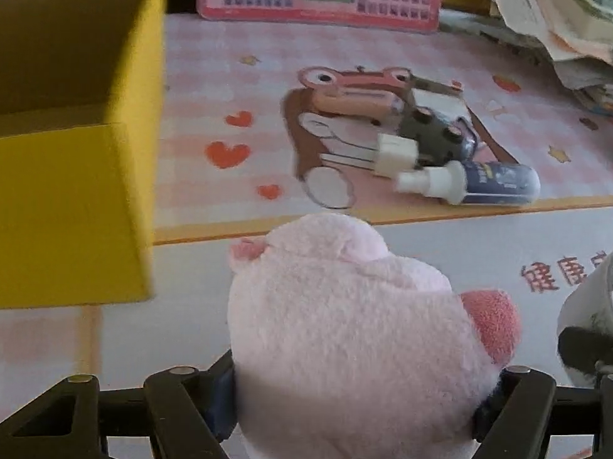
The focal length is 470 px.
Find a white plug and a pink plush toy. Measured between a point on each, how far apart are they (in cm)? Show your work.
White plug: at (395, 154), depth ~ 33.9 cm
Pink plush toy: at (351, 342), depth ~ 10.2 cm
Gap across the image ~ 8.9 cm
Depth gap = 33.9 - 10.2 = 23.7 cm
Total distance = sqrt(gap across the image**2 + depth gap**2) = sqrt(8.9**2 + 23.7**2) = 25.3 cm
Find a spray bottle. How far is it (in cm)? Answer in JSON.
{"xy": [477, 182], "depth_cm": 33.0}
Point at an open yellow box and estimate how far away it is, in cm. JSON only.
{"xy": [6, 192], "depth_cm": 16.2}
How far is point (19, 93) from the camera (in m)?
0.31
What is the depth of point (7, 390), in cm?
18.5
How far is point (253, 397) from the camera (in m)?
0.10
